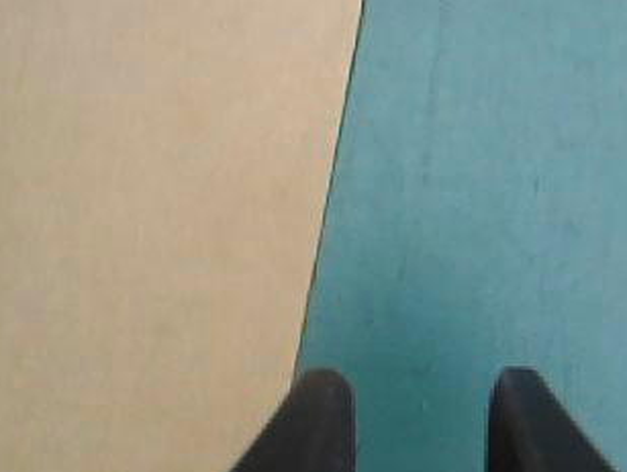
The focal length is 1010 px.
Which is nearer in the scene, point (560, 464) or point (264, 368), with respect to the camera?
point (560, 464)

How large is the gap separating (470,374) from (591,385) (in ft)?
0.123

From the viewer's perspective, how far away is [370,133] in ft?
1.057

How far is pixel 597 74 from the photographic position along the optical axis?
1.044ft

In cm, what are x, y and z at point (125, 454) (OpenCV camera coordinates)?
(-5.7, 6.6, 32.0)

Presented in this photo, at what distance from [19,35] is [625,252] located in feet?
0.676

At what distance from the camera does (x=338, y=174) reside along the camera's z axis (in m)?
0.322

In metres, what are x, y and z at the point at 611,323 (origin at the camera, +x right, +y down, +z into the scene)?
(0.093, 0.028, 0.311)

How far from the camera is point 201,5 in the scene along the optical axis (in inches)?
13.00

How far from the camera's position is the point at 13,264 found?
327mm

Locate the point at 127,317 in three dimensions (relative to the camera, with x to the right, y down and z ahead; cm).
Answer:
(-5.7, 2.5, 32.3)

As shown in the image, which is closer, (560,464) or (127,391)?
(560,464)

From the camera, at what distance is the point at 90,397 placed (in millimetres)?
322

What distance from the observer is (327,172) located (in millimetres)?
323

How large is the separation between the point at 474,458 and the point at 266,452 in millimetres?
224

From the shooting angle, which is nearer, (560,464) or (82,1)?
(560,464)

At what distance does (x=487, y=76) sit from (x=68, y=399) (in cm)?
16.5

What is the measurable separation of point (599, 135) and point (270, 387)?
0.429 ft

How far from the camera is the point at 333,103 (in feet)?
1.064

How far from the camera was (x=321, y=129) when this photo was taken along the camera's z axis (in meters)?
0.324

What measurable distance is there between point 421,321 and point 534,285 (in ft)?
0.122
